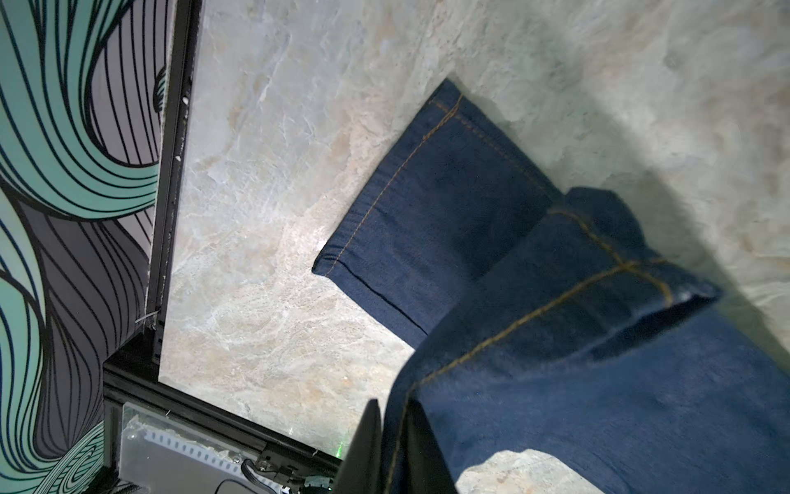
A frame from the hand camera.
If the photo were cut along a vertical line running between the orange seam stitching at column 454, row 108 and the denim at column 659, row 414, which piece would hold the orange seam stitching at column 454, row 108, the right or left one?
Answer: left
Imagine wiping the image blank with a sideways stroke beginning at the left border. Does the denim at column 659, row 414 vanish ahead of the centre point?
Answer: no
